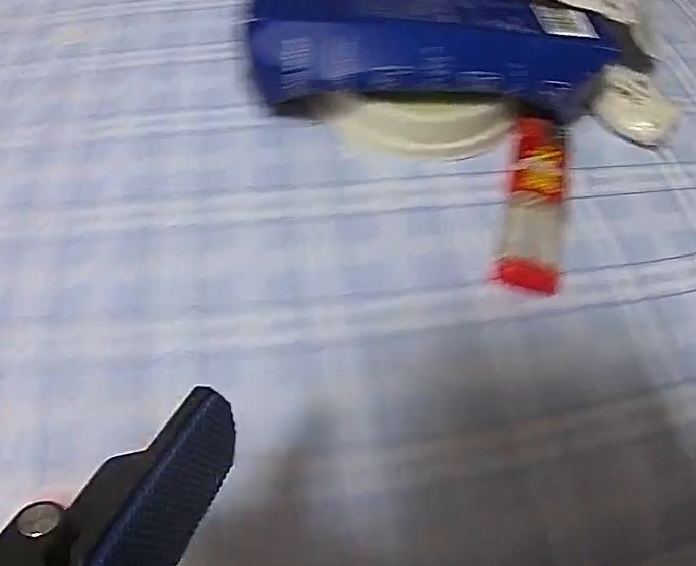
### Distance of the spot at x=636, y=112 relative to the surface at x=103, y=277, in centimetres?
That's roughly 22.5 cm.

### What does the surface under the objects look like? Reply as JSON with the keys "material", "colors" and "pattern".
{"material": "cloth", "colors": ["light blue", "white"], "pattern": "plaid"}

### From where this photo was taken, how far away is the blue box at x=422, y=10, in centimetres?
Depth: 23.0 cm.

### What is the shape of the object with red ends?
Long and narrow

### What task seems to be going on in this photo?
Possibly picking up or tidying items

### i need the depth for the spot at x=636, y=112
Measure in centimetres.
Depth: 24.4 cm.

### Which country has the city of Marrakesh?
Marrakesh is in Morocco.

